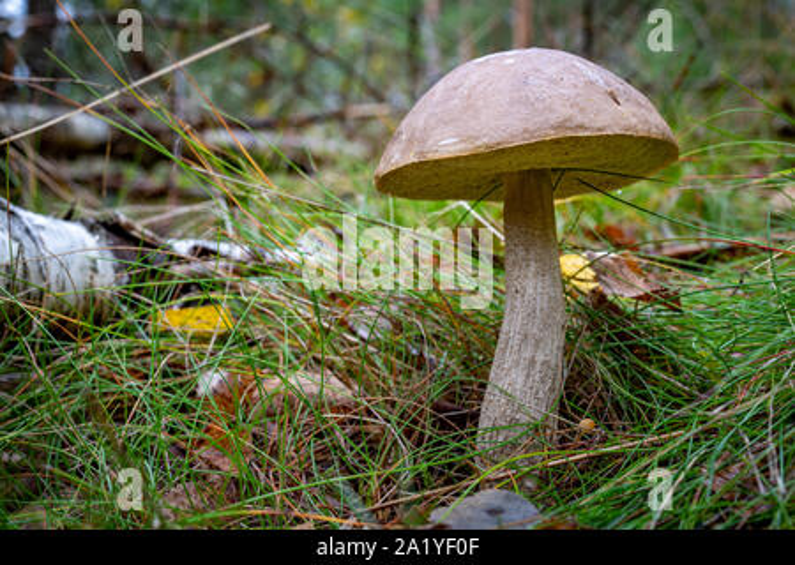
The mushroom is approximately 4 inches in width.
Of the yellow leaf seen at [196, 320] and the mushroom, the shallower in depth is the mushroom.
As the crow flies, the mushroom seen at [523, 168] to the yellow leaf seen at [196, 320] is 6 inches.
